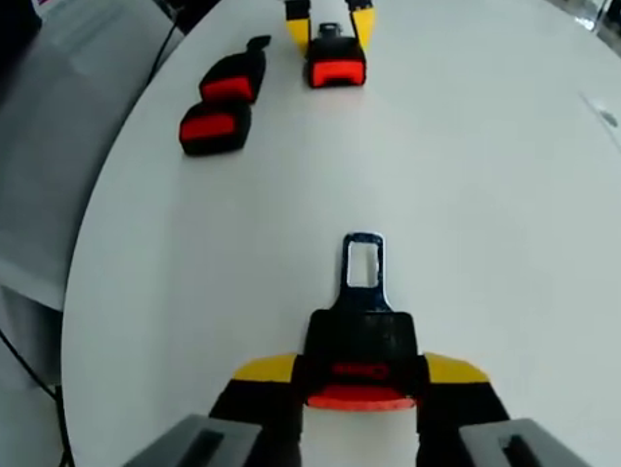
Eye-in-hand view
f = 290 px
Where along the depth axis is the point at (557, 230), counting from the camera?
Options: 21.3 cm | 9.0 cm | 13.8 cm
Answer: 13.8 cm
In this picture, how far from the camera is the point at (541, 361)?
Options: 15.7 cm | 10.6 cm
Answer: 10.6 cm
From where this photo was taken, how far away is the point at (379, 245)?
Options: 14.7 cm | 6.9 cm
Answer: 14.7 cm
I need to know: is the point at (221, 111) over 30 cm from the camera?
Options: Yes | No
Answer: No
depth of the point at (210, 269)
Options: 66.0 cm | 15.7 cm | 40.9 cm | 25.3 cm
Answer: 15.7 cm
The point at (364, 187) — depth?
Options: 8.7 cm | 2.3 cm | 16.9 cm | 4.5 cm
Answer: 16.9 cm
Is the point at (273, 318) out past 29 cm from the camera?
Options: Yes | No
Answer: No
